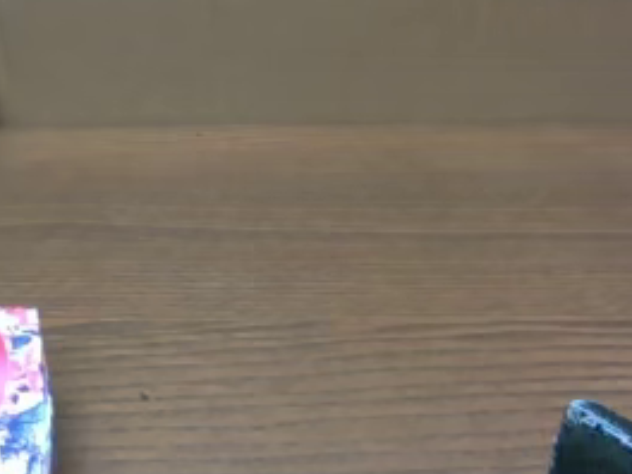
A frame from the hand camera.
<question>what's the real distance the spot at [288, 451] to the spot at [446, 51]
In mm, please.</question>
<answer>380</answer>
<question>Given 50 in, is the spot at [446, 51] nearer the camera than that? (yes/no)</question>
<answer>yes</answer>
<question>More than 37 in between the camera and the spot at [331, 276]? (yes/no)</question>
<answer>no</answer>
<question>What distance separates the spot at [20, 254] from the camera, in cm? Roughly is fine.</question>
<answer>45</answer>
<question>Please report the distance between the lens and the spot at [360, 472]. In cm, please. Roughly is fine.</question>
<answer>34</answer>
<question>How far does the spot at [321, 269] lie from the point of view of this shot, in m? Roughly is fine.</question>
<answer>0.46</answer>
